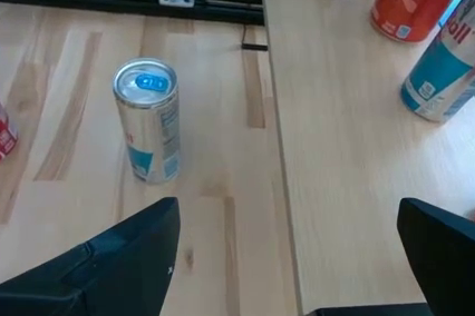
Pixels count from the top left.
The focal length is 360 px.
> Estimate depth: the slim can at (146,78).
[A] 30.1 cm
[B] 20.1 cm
[A]
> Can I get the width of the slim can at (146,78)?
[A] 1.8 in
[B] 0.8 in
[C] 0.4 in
[A]
